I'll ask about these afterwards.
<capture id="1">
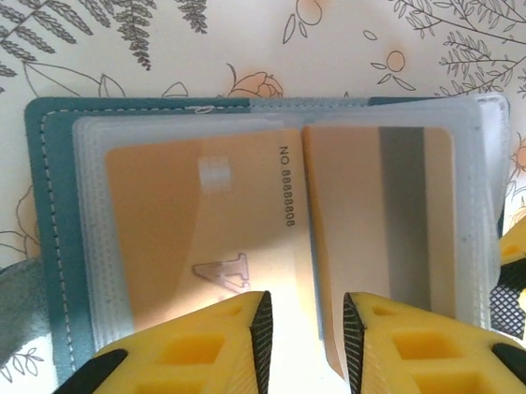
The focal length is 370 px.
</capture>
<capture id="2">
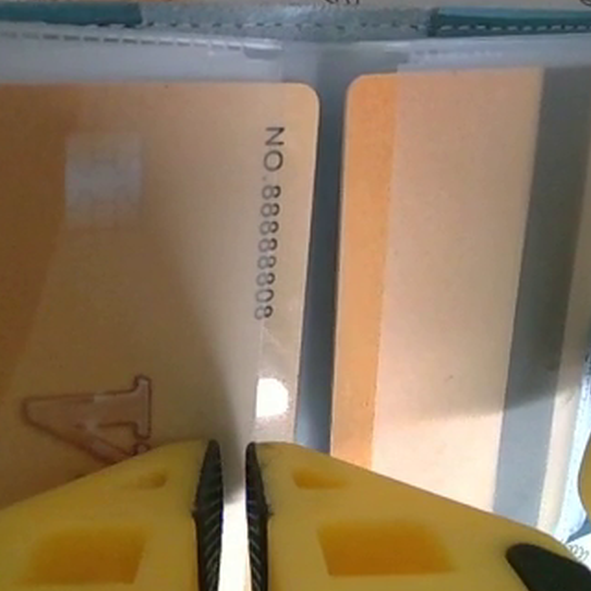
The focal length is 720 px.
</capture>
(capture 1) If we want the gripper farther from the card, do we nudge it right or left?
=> Left
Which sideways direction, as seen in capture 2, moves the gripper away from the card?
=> Right
